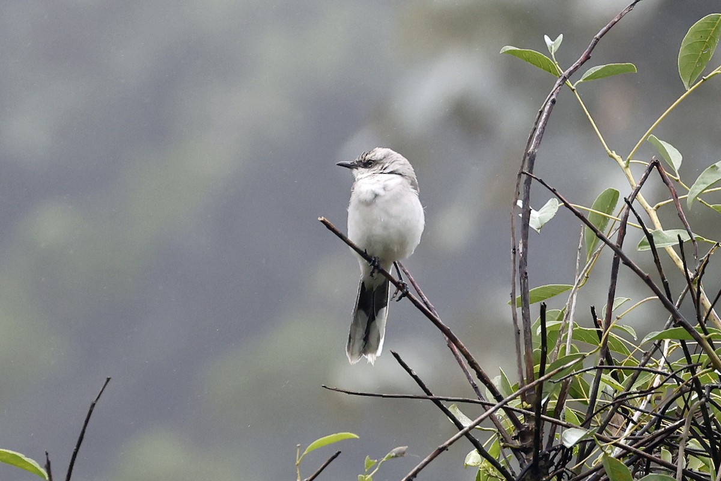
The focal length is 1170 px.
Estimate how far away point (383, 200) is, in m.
1.827
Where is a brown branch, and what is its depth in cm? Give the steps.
Position in the image: (462, 365)
Endpoints: (399, 261), (520, 459)
Span in the image = sqrt((520 - 399)**2 + (459 - 261)**2) = 232 px
Physical span ~ 23.6 cm
Distance from the camera = focal length * physical span / span in the image = 1170 * 23.6 / 232 = 119.0 cm
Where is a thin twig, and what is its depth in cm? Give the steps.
Position in the image: (430, 318)
Endpoints: (324, 217), (521, 426)
Span in the image = sqrt((521 - 324)**2 + (426 - 217)**2) = 287 px
Physical span ~ 28.9 cm
Distance from the camera = focal length * physical span / span in the image = 1170 * 28.9 / 287 = 117.8 cm
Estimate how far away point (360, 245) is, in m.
1.842
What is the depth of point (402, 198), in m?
1.832
